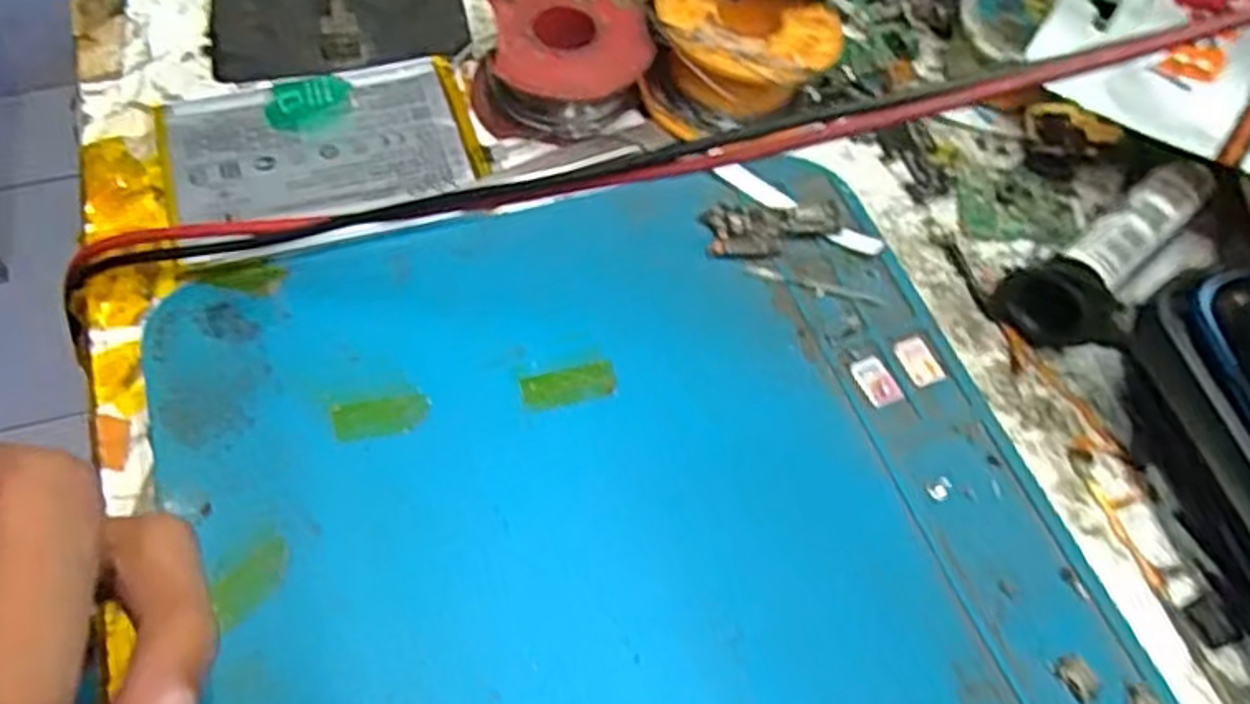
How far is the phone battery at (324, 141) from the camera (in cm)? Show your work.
Opposite edges: (166, 169), (471, 122)
Actual size: about 8.7 cm
Size in the image = sqrt((471 - 166)^2 + (169 - 122)^2) = 309 px
Focal length: about 940 px
Depth = focal length * actual size / size in the image = 940 * 8.7 / 309 = 26.5 cm
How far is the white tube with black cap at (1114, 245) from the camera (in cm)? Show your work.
Opposite edges: (1001, 330), (1213, 176)
Actual size: about 7.1 cm
Size in the image = sqrt((1213 - 1001)^2 + (330 - 176)^2) = 262 px
Depth = focal length * actual size / size in the image = 940 * 7.1 / 262 = 25.5 cm
